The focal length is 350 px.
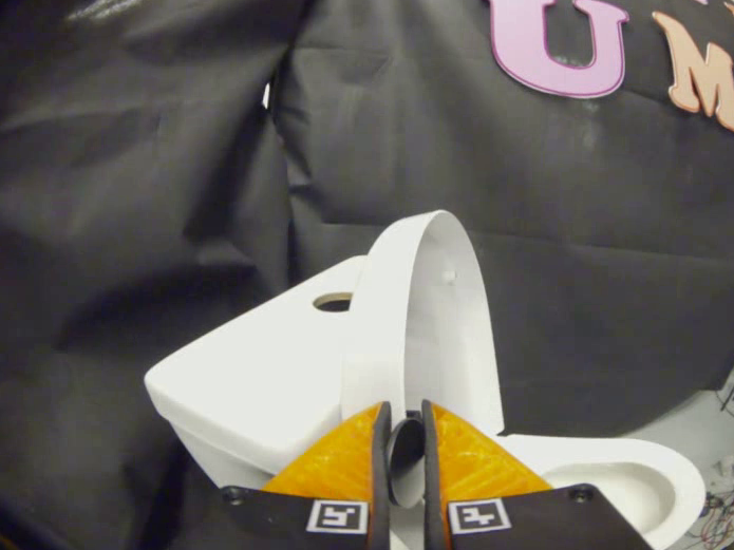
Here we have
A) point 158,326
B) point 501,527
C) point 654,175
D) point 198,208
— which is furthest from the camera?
point 654,175

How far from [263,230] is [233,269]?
9.6 cm

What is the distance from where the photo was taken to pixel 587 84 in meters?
0.43

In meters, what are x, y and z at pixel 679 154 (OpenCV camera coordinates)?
(0.615, -0.286, 0.437)

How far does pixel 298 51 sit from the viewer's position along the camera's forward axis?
1.522 ft

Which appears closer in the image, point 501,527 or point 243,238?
point 501,527

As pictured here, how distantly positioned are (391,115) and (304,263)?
317 millimetres

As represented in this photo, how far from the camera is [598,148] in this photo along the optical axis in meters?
0.48

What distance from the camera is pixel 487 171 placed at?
0.53 metres

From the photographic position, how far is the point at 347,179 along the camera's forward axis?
54.5cm

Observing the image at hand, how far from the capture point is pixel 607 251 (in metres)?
0.54

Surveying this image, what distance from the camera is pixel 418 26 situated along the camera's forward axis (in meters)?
0.46

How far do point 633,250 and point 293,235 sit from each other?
0.63m

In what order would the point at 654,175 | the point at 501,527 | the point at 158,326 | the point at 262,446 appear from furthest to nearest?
the point at 654,175
the point at 158,326
the point at 262,446
the point at 501,527

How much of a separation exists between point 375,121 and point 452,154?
5.65 inches

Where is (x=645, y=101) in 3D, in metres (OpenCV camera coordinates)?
(0.514, -0.389, 0.413)

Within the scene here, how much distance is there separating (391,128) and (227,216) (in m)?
0.31

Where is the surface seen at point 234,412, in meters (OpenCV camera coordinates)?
(-0.064, 0.073, 0.143)

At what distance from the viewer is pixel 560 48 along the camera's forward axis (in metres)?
0.41

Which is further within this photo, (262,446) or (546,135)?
(546,135)

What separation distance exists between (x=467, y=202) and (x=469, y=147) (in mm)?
109

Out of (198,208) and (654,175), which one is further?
(654,175)

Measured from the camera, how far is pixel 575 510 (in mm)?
50
